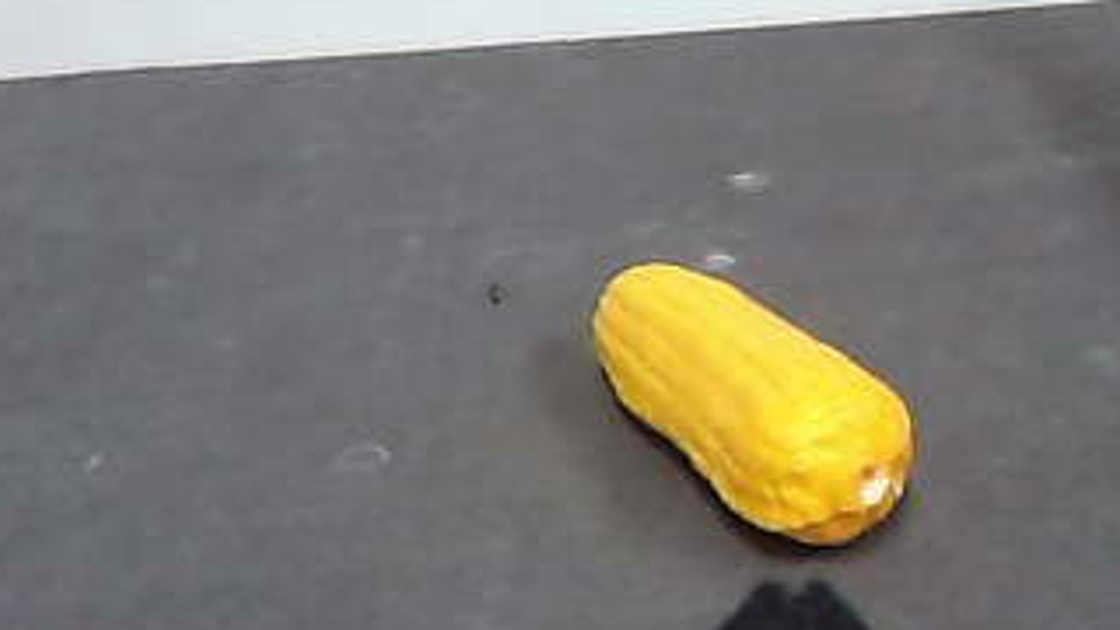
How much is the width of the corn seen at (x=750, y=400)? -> Something like 4.5 cm.
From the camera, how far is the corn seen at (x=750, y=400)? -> It's about 38.2 cm away.
